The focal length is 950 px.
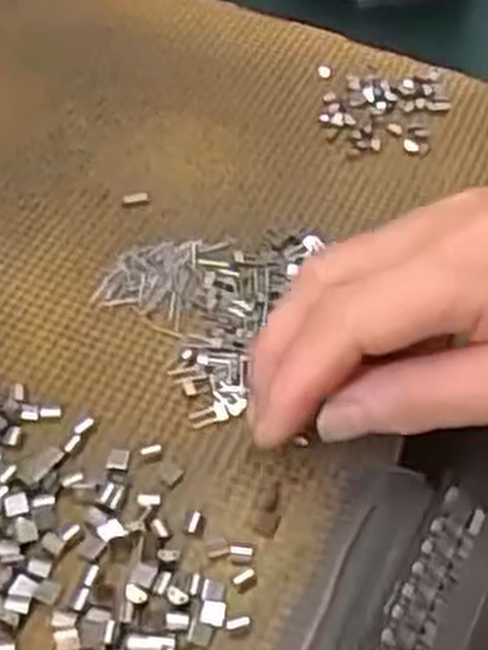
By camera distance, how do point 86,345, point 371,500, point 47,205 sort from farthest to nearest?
point 47,205 → point 86,345 → point 371,500

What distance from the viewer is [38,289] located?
0.342 metres

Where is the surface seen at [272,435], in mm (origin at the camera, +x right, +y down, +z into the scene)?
(8, 31, 264)

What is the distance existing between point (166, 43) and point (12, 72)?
2.71 inches

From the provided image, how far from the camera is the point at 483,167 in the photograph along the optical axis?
0.384 metres

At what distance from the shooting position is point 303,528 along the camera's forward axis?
286mm

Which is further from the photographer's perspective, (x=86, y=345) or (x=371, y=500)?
(x=86, y=345)

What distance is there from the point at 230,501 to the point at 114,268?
0.336 feet

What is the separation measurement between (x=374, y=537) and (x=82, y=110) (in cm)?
22.3

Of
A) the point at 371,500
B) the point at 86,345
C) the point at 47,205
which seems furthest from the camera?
the point at 47,205

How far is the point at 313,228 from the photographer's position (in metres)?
0.364

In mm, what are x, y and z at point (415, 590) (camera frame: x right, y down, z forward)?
(48, 73, 259)

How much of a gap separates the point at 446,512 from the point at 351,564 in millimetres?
32

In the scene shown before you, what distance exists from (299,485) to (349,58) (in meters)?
0.217

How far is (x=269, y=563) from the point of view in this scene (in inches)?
10.98

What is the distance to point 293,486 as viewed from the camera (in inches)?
11.63

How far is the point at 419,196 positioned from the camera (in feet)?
1.228

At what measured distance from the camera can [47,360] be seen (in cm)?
32.4

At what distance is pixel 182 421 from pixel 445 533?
0.091 metres

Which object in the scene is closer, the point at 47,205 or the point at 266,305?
the point at 266,305

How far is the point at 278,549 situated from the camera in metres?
0.282

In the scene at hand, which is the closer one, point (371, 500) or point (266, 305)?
point (371, 500)

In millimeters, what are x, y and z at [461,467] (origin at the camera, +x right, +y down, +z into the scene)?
(68, 45, 293)
